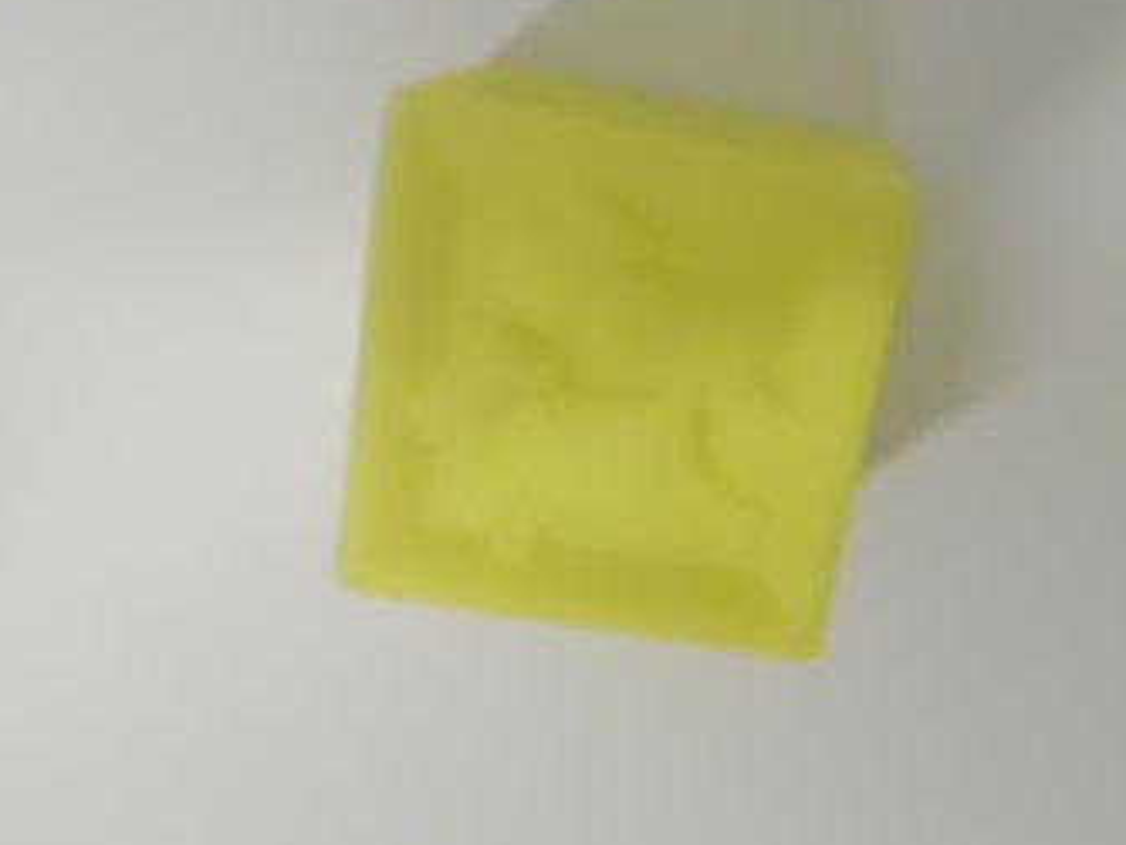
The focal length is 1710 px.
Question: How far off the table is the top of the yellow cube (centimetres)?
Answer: About 5.2 cm.

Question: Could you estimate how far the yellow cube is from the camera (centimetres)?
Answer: About 17.7 cm.

